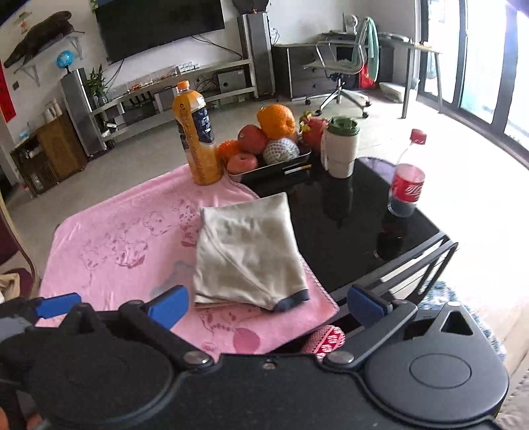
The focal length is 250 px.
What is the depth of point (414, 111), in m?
1.896
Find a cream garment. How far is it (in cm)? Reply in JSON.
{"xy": [248, 260], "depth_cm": 44.1}
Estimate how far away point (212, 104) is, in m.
2.275
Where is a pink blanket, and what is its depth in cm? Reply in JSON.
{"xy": [129, 247], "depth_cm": 53.6}
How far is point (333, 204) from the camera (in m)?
0.562
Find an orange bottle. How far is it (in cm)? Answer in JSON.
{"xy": [197, 136], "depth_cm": 57.0}
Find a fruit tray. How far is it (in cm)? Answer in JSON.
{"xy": [263, 172], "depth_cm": 64.2}
